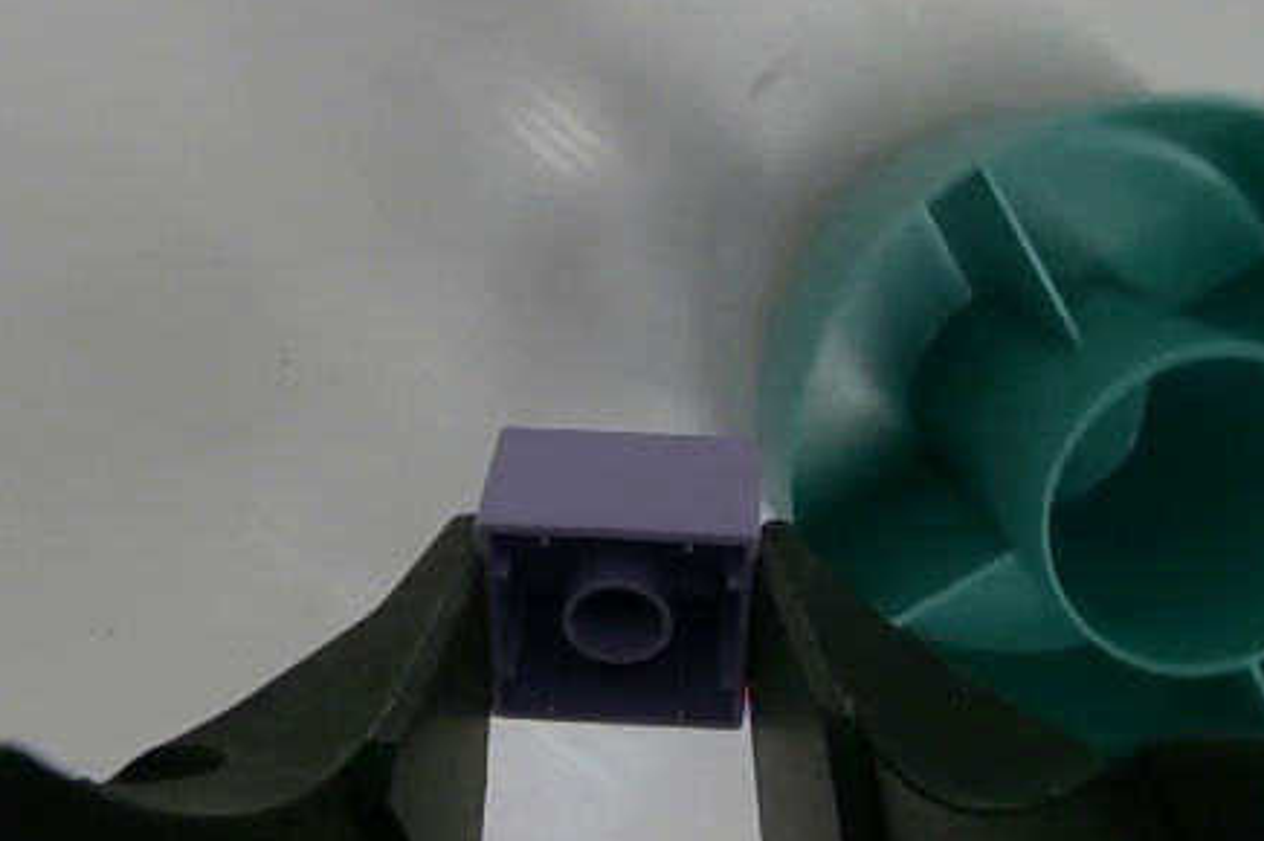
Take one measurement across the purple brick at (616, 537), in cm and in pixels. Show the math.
True span ~ 3.5 cm
Endpoints: (609, 719), (621, 432)
Apparent span = sqrt((621 - 609)**2 + (719 - 432)**2) = 287 px
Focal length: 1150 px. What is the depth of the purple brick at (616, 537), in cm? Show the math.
Distance = focal length * true span / apparent span = 1150 * 3.5 / 287 = 14.0 cm
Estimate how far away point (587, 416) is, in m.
0.322
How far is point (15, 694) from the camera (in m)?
0.340
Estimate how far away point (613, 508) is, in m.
0.131
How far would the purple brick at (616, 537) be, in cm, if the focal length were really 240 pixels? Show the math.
Distance = focal length * true span / apparent span = 240 * 3.5 / 287 = 2.9 cm
